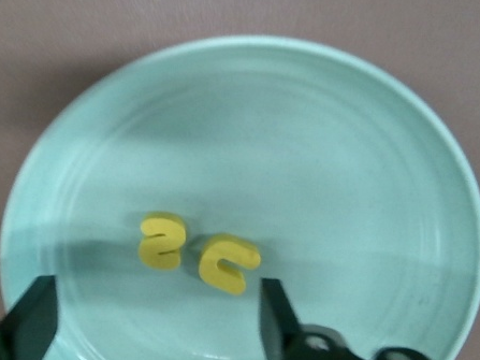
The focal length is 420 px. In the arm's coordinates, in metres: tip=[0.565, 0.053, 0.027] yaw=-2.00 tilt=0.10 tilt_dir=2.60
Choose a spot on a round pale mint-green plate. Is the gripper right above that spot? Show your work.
Round pale mint-green plate: at (326, 121)
Where the gripper would land: (165, 265)
Offset right in the image ≈ 0.069 m
Offset up in the image ≈ 0.063 m
Image right, in the arm's axes = (cos(yaw), sin(yaw)) = (cos(-2.00), sin(-2.00)) = (-0.416, -0.909)
Image up, in the arm's axes = (-sin(yaw), cos(yaw)) = (0.909, -0.416)
Move = offset right × image right + offset up × image up = 0.069 × (-0.416, -0.909) + 0.063 × (0.909, -0.416) = (0.029, -0.089) m
New position = tip + move = (0.565, 0.053) + (0.029, -0.089) = (0.594, -0.036) m
Length of the move = √(0.029² + (-0.089)²) = 0.094 m
Lined up (within 0.02 m)? 0.094 ≥ 0.02, so no
